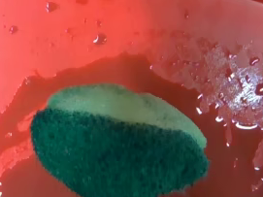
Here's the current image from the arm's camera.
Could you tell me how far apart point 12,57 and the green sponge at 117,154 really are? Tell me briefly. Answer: Approximately 11.6 cm.
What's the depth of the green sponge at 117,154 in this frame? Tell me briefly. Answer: About 7.5 cm.
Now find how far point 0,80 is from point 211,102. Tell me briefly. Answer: Close to 12.8 cm.
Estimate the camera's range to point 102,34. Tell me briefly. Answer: About 17.4 cm from the camera.
